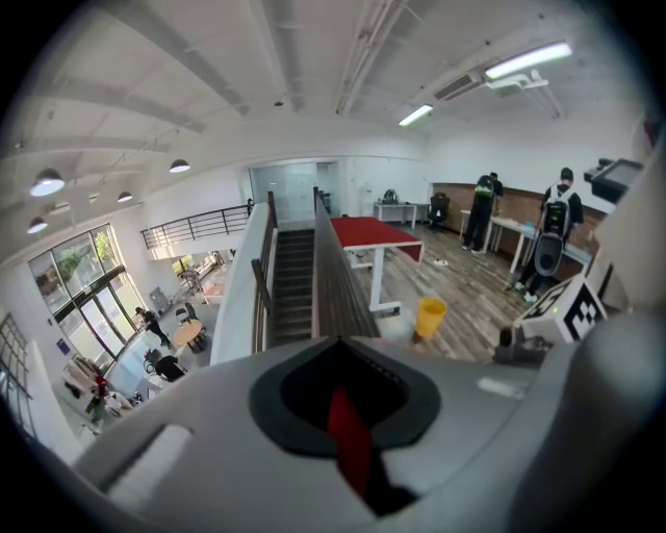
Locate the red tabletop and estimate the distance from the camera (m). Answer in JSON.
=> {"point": [375, 232], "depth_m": 1.18}
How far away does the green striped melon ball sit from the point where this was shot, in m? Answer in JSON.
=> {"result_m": null}
